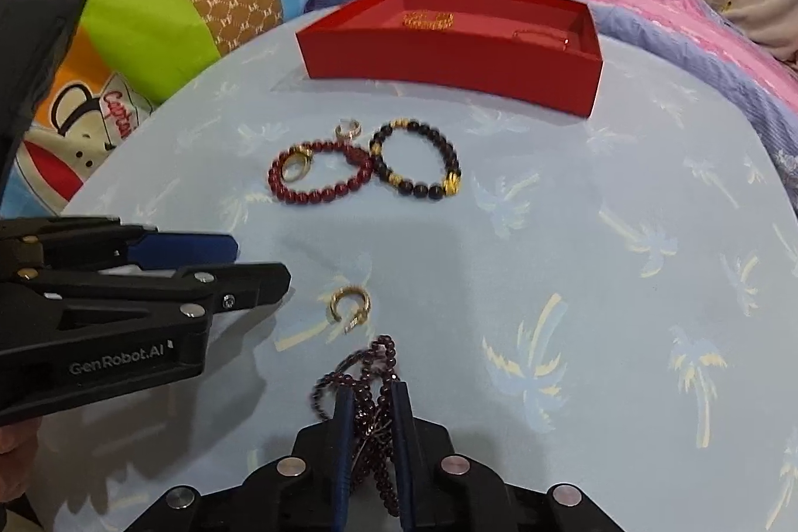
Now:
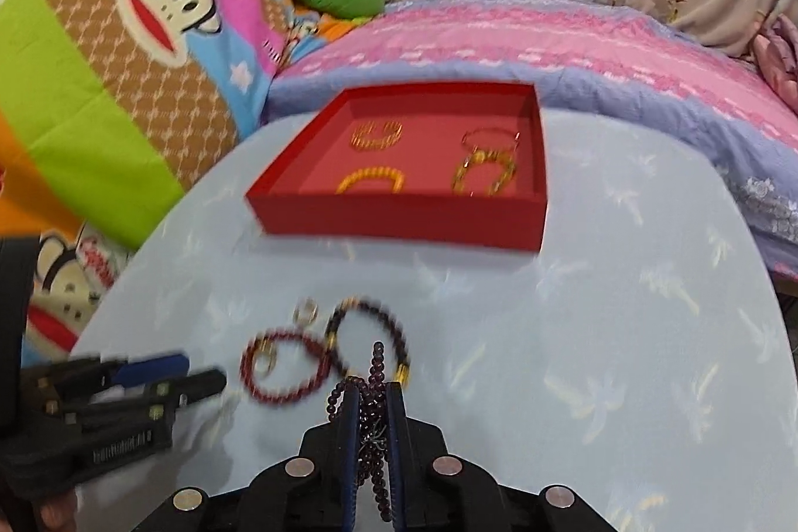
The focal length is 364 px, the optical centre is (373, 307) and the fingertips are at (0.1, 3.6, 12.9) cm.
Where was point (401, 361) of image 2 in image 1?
[452, 170]
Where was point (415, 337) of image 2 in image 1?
[466, 156]
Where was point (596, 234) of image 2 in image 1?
[641, 122]
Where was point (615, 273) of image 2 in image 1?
[660, 152]
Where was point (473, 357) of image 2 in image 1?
[526, 181]
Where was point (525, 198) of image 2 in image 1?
[580, 55]
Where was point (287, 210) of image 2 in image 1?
[337, 48]
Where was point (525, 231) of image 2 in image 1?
[576, 92]
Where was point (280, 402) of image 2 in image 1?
[310, 200]
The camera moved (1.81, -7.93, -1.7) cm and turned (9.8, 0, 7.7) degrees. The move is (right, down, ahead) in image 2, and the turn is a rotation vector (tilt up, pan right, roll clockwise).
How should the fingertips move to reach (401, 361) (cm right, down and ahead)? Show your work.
In image 1: (452, 170)
Lens distortion: too large to triangulate
Estimated depth ≈ 21.1 cm
Right of the camera = (x − centre x) × depth ÷ focal length = (401 − 373) × 21.1 ÷ 364 = 1.6 cm
Down from the camera = (y − centre y) × depth ÷ focal length = (361 − 307) × 21.1 ÷ 364 = 3.1 cm
From the fingertips = (right, down, depth) − fingertips = (1.6, 3.1, 21.1) − (0.1, 3.6, 12.9) = (1.5, -0.5, 8.2) cm
If I closed now, would that point be between the fingertips? no
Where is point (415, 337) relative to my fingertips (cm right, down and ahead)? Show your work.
In image 1: (466, 156)
Lens distortion: too large to triangulate
Estimated depth ≈ 22.3 cm
Right of the camera = (x − centre x) × depth ÷ focal length = (415 − 373) × 22.3 ÷ 364 = 2.6 cm
Down from the camera = (y − centre y) × depth ÷ focal length = (337 − 307) × 22.3 ÷ 364 = 1.8 cm
From the fingertips = (right, down, depth) − fingertips = (2.6, 1.8, 22.3) − (0.1, 3.6, 12.9) = (2.5, -1.8, 9.4) cm
If I closed now, would that point be between the fingertips? no
